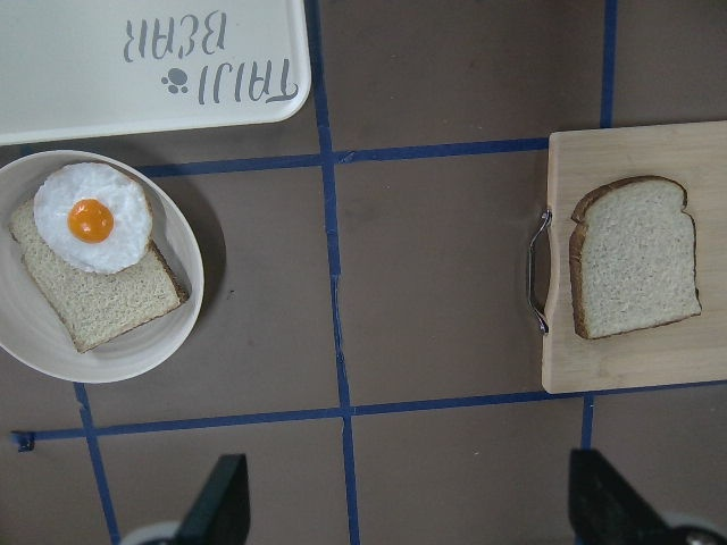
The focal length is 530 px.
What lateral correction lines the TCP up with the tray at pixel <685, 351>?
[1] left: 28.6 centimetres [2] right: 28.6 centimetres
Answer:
2
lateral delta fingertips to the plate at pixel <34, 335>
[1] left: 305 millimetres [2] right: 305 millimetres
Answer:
1
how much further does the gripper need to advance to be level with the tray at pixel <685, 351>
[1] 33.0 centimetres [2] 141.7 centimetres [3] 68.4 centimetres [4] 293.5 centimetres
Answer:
1
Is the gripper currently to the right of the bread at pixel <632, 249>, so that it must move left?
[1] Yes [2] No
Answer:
2
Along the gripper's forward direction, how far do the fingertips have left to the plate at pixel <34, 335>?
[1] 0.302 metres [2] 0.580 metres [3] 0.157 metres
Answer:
1
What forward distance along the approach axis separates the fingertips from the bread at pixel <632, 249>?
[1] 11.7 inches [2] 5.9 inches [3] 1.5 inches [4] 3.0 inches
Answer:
1
